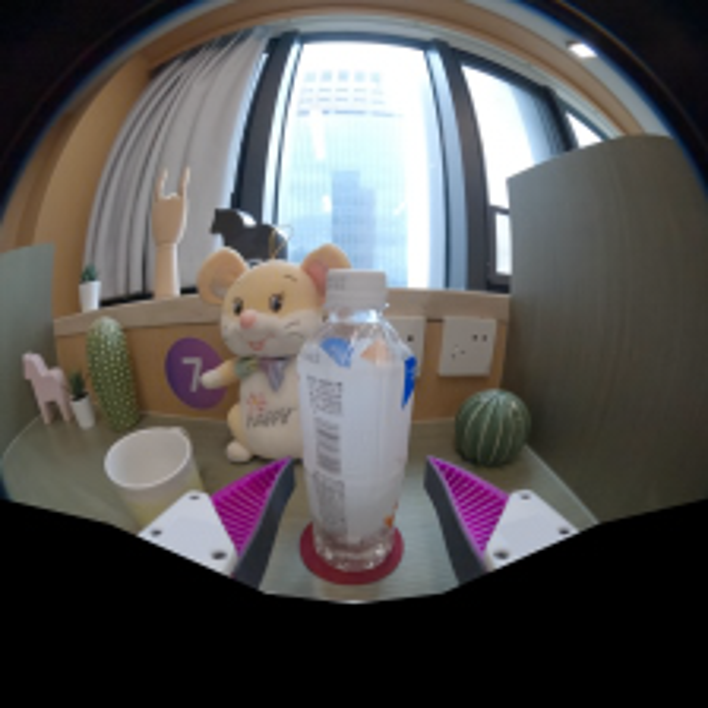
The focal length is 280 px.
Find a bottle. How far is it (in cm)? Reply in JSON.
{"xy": [358, 377], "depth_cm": 12.3}
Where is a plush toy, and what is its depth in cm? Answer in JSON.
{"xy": [270, 308], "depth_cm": 27.2}
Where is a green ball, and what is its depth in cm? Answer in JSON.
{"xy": [491, 425], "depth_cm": 27.9}
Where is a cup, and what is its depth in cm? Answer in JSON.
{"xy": [150, 469], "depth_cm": 19.9}
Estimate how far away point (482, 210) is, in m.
0.834
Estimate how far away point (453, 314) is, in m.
0.382
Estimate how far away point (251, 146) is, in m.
0.715
